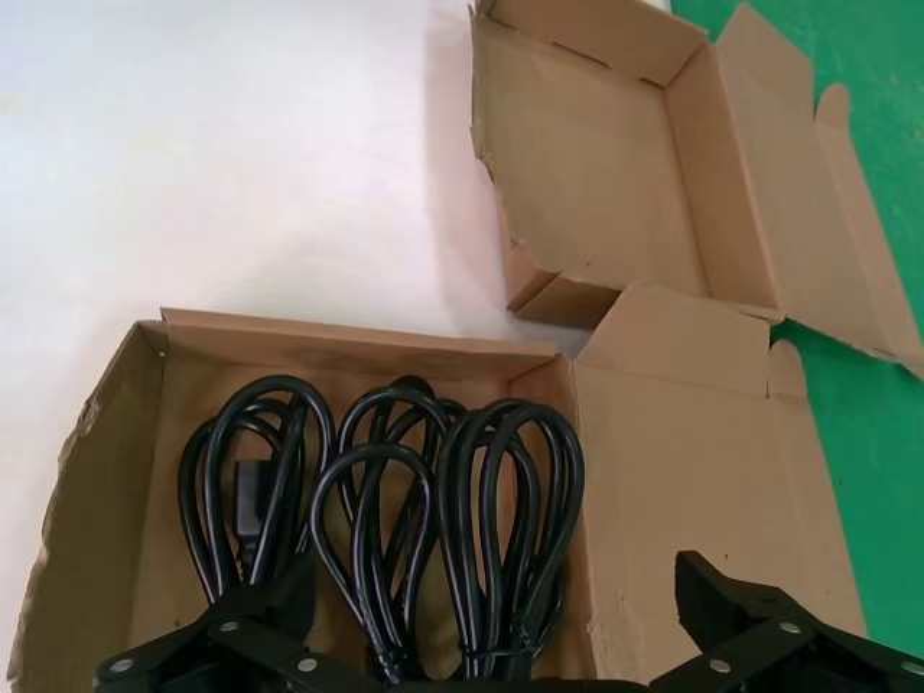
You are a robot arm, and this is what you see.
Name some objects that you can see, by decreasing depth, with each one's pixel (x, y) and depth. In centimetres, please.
1. open cardboard box: [620, 146], 43.1 cm
2. open cardboard box: [696, 432], 31.5 cm
3. coiled black cable: [406, 469], 27.9 cm

